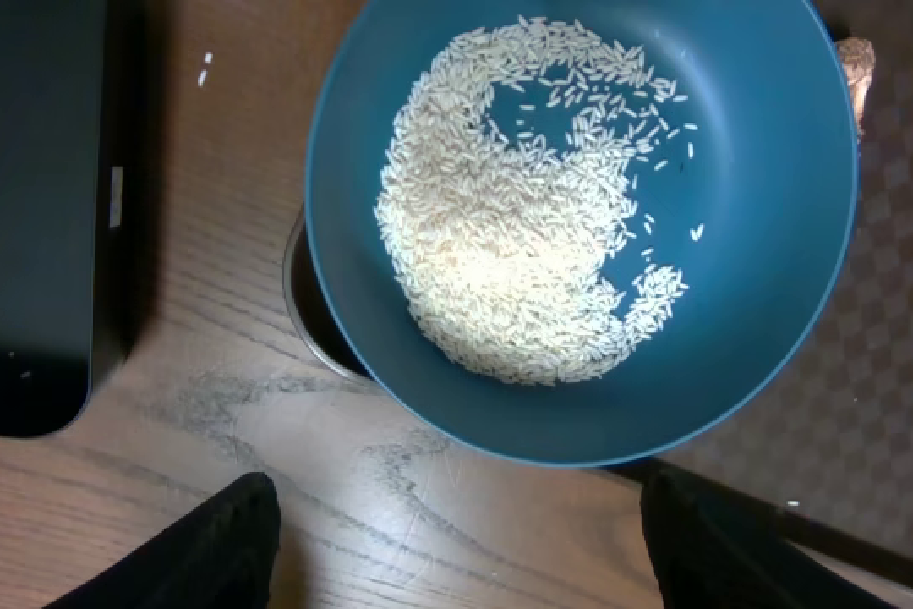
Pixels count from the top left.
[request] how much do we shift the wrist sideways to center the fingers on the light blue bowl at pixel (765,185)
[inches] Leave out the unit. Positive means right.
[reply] 5.0
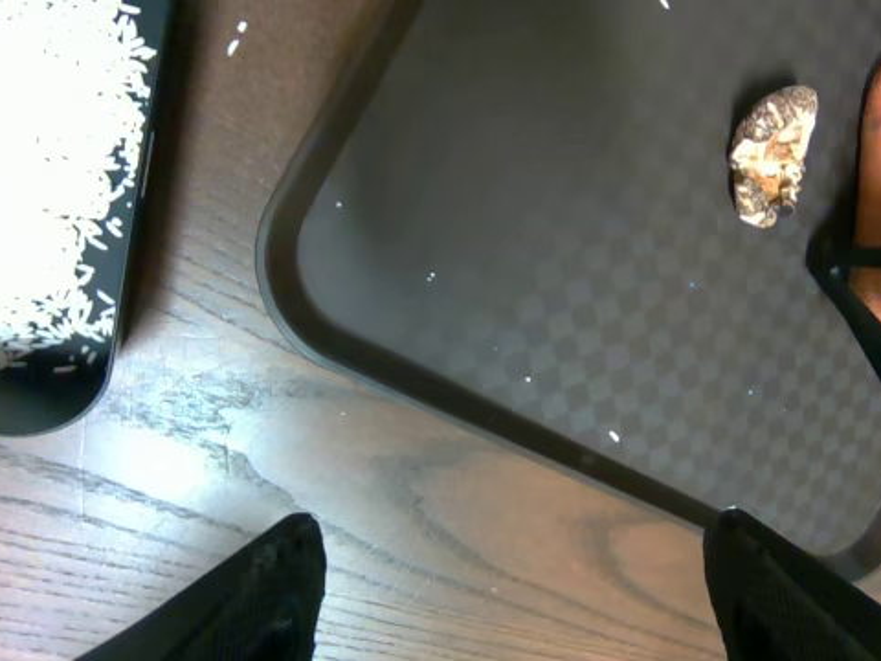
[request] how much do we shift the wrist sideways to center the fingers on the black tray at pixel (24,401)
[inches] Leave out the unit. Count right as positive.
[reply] -6.7
